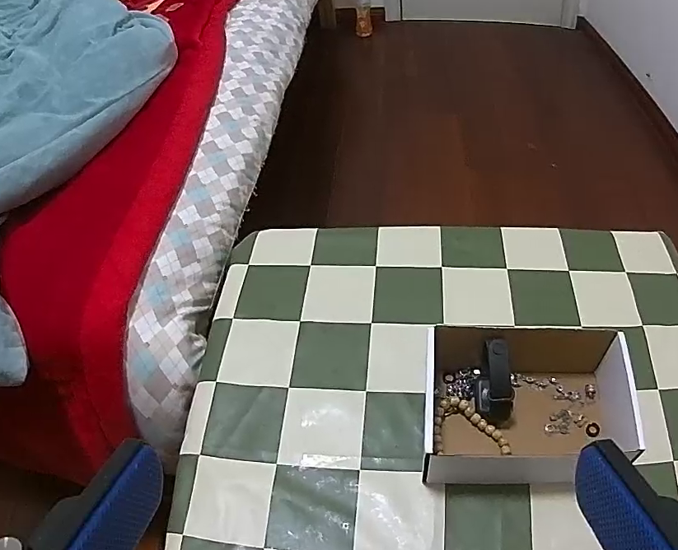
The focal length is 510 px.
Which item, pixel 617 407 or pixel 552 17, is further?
pixel 552 17

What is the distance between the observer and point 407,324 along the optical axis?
1.677 ft

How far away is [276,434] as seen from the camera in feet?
1.456

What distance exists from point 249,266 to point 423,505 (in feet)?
1.094

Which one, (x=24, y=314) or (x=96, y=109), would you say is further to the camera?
(x=96, y=109)

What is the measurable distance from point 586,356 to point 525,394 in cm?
6.9

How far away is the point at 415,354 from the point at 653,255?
334 mm

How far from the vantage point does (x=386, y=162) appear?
141.8 centimetres

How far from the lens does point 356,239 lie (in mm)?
600

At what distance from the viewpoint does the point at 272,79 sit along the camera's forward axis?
0.943 m

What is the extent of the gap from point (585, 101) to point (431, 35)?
771mm

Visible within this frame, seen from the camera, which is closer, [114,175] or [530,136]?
[114,175]

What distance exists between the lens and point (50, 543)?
0.069 metres

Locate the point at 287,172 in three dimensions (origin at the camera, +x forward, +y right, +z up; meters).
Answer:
(1.423, -0.147, 0.293)

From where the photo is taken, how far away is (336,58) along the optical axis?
191.5 cm

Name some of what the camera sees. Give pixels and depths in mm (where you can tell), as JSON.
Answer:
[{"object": "wooden bead string", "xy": [479, 422]}, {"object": "bed", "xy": [33, 182], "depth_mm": 596}, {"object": "open cardboard box", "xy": [630, 388], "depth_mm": 359}, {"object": "green-and-white checked table", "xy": [362, 528], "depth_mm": 379}, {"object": "black watch", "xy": [496, 379], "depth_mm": 401}]

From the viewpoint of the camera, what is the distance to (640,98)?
1.530 m

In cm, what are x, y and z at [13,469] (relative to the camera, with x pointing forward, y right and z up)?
(86.6, -70.8, -40.7)
